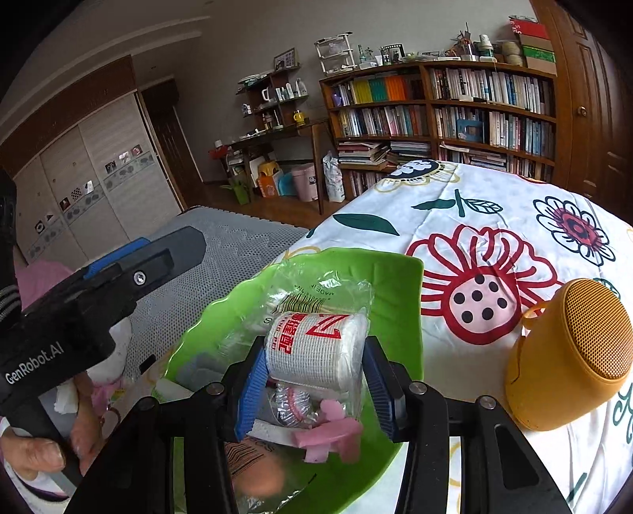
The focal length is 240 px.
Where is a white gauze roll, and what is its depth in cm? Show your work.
Location: (313, 350)
Edges: (265, 351), (361, 352)
Apparent span = √((361 - 265)² + (352 - 351)²) = 96 px
Real span ≈ 4.3 cm
Distance from the camera = focal length · real span / apparent span = 240 · 4.3 / 96 = 10.8 cm
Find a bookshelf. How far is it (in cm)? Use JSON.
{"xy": [440, 93], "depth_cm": 100.0}
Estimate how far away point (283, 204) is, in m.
2.322
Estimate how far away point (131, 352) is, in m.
0.680
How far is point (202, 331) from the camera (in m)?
0.181
